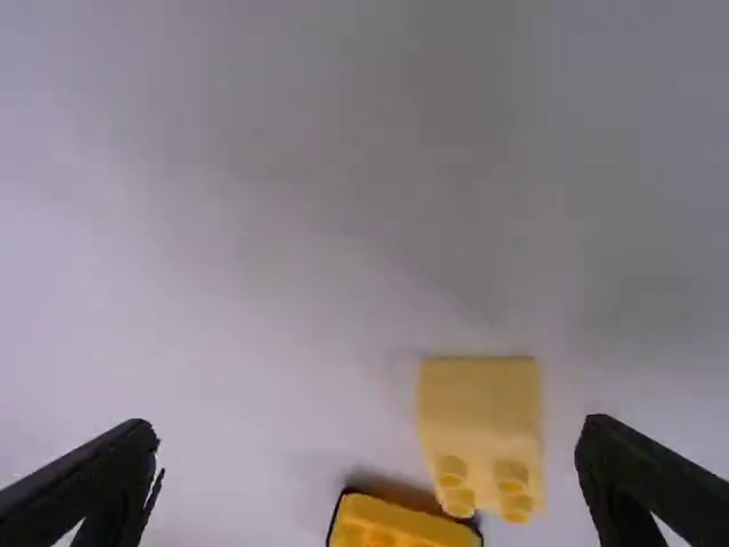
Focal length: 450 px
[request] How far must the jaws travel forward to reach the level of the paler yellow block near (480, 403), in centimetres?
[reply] 2.3 centimetres in the pointing direction.
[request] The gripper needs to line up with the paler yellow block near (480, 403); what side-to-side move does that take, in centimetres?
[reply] I'd say 3.0 centimetres right.
